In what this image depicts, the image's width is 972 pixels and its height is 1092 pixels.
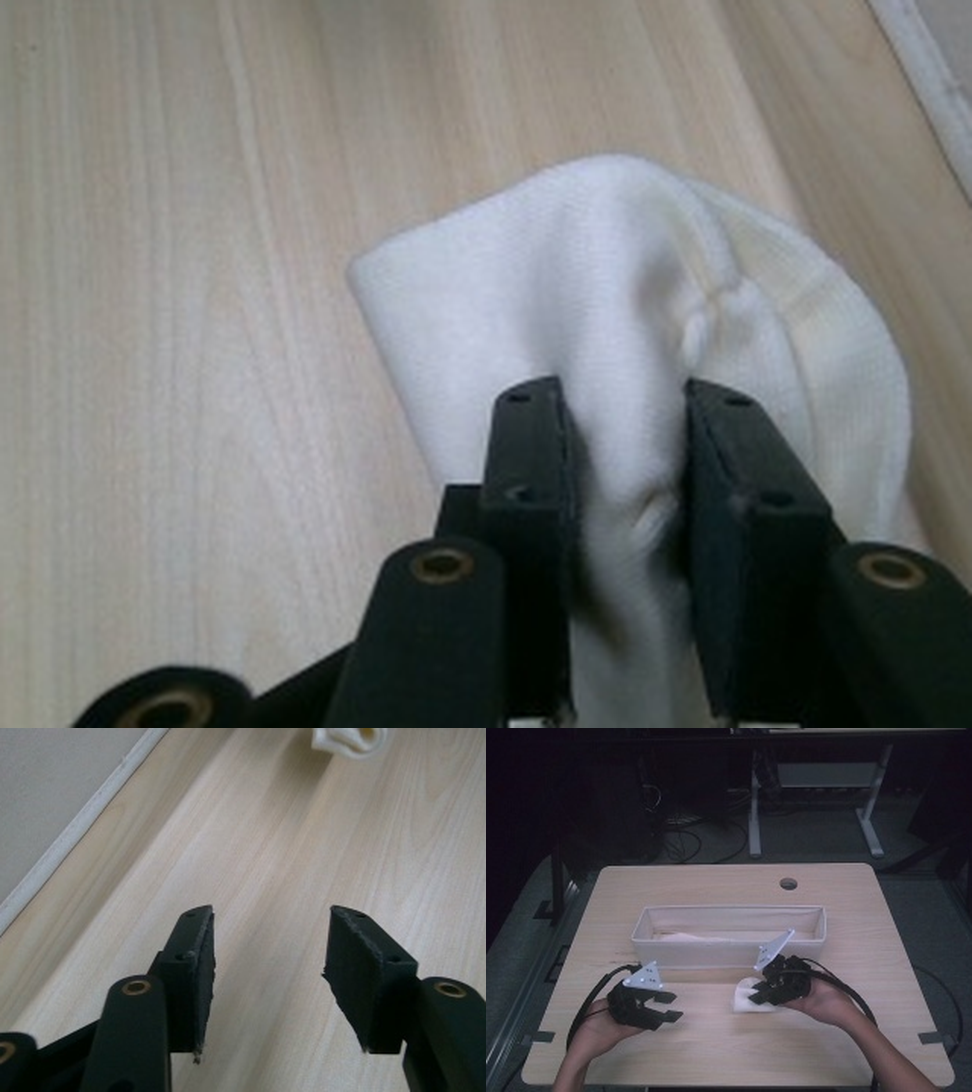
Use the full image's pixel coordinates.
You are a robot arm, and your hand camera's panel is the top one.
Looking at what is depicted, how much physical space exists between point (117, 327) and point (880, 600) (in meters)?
0.18

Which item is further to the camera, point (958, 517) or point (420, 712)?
point (958, 517)

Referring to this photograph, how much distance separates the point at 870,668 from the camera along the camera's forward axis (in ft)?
0.18

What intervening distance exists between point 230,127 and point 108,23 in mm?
55

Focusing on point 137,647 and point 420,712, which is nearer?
point 420,712

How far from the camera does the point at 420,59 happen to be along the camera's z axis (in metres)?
0.21

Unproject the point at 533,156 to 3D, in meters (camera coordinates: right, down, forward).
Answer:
(0.012, -0.051, 0.192)

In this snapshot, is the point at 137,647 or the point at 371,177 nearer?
the point at 137,647

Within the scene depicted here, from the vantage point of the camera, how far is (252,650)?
0.532 feet

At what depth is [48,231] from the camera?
206 millimetres

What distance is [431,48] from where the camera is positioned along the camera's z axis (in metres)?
0.21

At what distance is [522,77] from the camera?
201 mm

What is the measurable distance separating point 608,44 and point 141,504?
0.517 feet

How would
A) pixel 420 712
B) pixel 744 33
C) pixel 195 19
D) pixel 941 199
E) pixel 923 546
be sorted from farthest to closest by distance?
pixel 195 19, pixel 744 33, pixel 941 199, pixel 923 546, pixel 420 712

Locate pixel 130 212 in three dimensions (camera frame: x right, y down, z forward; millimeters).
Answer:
(-89, -38, 204)

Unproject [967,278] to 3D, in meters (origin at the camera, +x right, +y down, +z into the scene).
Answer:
(0.106, -0.019, 0.164)

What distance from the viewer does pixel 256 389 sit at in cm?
18.2

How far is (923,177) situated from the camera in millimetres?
174

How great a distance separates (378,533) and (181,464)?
4.9 centimetres

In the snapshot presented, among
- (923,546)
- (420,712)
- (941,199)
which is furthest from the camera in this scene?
(941,199)

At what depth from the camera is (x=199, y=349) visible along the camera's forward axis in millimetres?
188

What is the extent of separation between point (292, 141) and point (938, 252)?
0.518 feet

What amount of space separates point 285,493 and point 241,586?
21 millimetres
